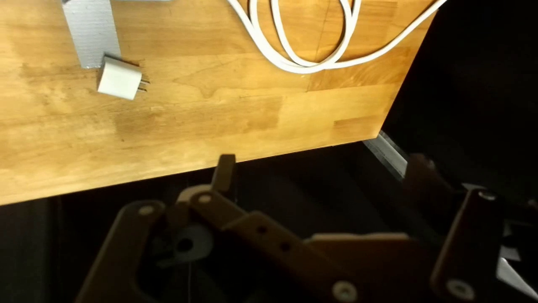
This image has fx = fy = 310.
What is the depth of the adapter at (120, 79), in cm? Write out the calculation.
Physical size ≈ 4.6 cm
Edge pixels: (117, 97), (125, 62)
Apparent size = √((125 - 117)² + (97 - 62)²) = 36 px
Distance from the camera = focal length × physical size / apparent size = 310 × 4.6 / 36 = 39.6 cm
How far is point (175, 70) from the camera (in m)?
0.43
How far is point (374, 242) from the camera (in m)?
0.09
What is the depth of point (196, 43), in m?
0.41
